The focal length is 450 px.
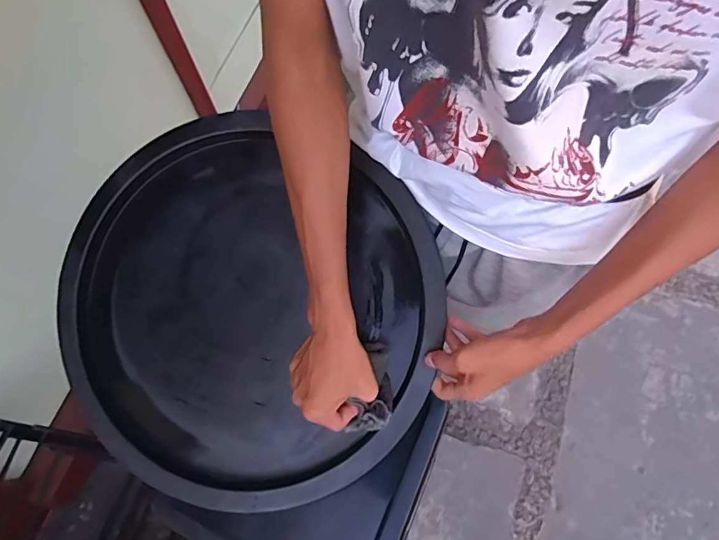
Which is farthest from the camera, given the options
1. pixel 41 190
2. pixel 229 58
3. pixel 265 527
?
pixel 229 58

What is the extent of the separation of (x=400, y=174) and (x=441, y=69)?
0.171 meters

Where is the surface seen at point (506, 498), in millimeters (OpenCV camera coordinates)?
(384, 601, 1179)

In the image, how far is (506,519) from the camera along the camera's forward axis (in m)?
1.157

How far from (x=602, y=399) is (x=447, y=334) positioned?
993mm

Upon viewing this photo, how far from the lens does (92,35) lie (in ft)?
3.289

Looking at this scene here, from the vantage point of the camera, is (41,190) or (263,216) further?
(41,190)

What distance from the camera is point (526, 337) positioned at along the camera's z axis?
41.9 cm

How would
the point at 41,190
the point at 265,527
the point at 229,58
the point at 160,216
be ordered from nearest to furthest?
1. the point at 265,527
2. the point at 160,216
3. the point at 41,190
4. the point at 229,58

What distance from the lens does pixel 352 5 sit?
0.994ft

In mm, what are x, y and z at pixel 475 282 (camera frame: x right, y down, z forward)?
(141, 16, 558)

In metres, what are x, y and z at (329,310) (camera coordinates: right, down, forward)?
(-0.030, 0.040, 0.434)

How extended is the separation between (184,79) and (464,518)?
4.541 ft

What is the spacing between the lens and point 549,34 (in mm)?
264

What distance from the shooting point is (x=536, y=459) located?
1.214 m

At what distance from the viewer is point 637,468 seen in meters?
1.192

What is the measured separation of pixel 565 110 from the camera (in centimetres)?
32.1

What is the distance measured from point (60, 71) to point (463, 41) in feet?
3.221

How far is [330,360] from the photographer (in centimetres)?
44.1

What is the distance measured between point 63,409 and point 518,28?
1.320m

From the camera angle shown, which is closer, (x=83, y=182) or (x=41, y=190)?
(x=41, y=190)

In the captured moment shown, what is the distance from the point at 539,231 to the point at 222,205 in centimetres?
37.6

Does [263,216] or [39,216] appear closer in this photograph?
[263,216]
